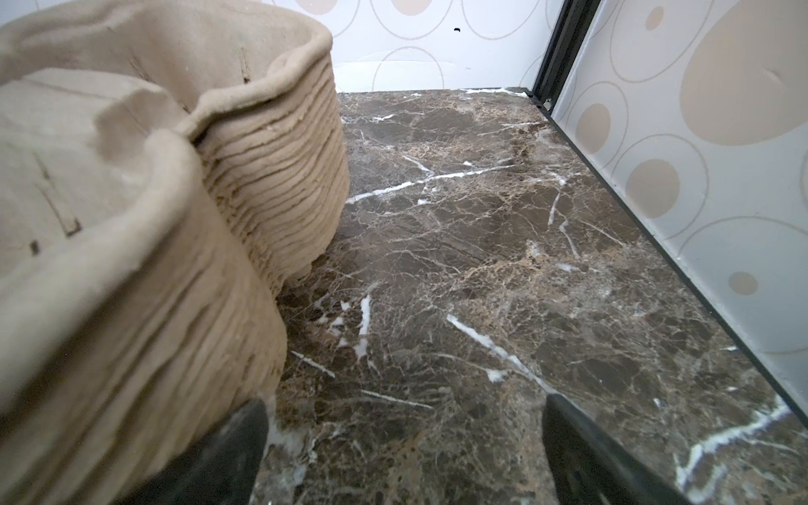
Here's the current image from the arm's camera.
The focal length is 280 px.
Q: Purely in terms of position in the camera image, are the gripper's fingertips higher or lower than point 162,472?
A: higher
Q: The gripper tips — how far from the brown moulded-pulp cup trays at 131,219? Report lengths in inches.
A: 3.4
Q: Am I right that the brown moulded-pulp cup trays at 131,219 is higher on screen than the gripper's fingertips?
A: yes
